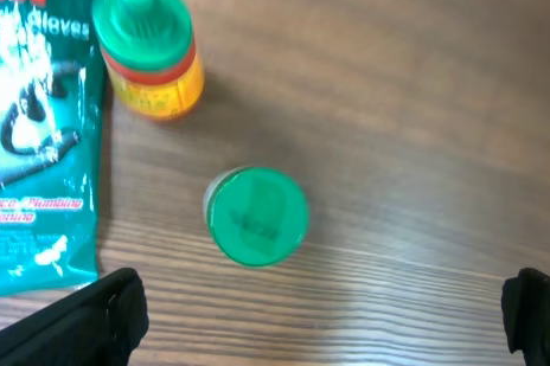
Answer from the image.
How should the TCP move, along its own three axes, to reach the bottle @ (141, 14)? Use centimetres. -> Left: 7.8 cm; up: 5.4 cm; forward: 9.6 cm.
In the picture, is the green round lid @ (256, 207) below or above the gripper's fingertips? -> Above.
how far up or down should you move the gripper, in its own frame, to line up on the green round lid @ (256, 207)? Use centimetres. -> Down: 7.1 cm.
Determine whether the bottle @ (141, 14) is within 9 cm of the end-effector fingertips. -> Nope.
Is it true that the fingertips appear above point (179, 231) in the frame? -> Nope.
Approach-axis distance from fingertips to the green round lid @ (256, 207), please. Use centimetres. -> 14.0 cm.
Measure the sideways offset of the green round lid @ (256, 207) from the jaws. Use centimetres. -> Left: 4.8 cm.
